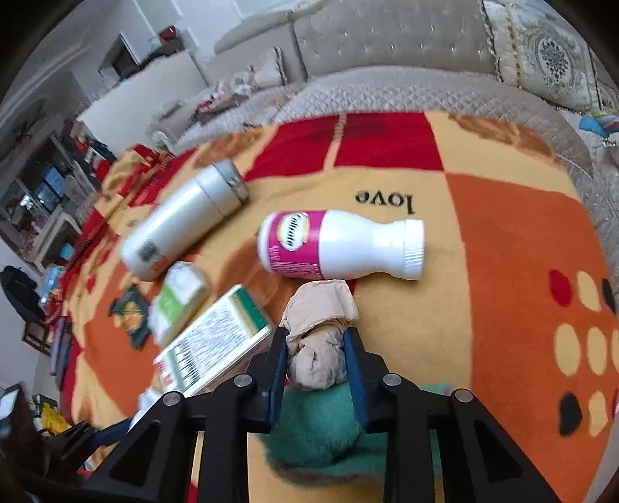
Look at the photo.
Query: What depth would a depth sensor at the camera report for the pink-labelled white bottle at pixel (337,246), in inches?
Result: 5.6 inches.
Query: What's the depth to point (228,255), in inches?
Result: 9.1 inches.
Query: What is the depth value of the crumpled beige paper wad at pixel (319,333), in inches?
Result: 4.2 inches.
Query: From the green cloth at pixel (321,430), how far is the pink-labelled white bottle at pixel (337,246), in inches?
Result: 4.0 inches.
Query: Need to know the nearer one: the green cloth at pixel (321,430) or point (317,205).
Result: The green cloth at pixel (321,430).
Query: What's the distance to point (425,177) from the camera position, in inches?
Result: 8.0 inches.
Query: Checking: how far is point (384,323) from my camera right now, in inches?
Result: 5.8 inches.
